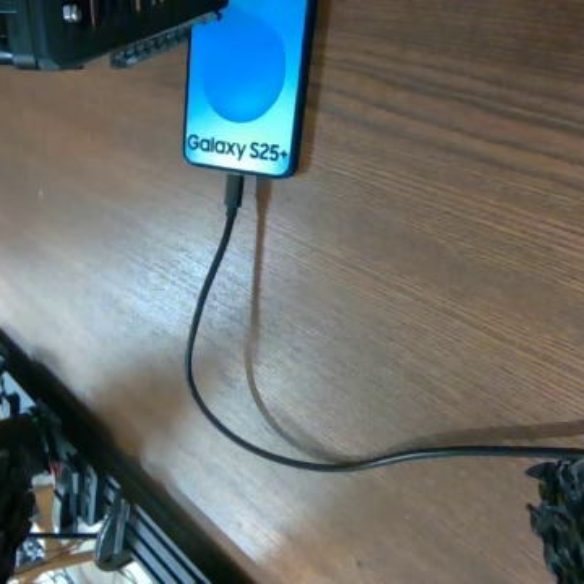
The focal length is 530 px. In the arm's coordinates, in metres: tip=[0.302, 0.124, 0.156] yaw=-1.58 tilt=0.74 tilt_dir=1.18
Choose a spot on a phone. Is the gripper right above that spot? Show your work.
Phone: at (247, 47)
Spot straight below the gripper: (538, 323)
Offset right in the picture: about -0.160 m
Offset up in the picture: about 0.134 m
Picture right, in the arm's axes = (cos(yaw), sin(yaw)) = (cos(-1.58), sin(-1.58)) = (-0.009, -1.000)
Picture up, in the arm's axes = (-sin(yaw), cos(yaw)) = (1.000, -0.009)
Move = offset right * picture right + offset up * picture up = -0.160 * (-0.009, -1.000) + 0.134 * (1.000, -0.009) = (0.135, 0.159) m
Target = tip + move = (0.302, 0.124) + (0.135, 0.159) = (0.437, 0.283) m
Distance to move = sqrt(0.135^2 + 0.159^2) = 0.209 m
Lined up (within 0.02 m)? 0.209 >= 0.02, so no
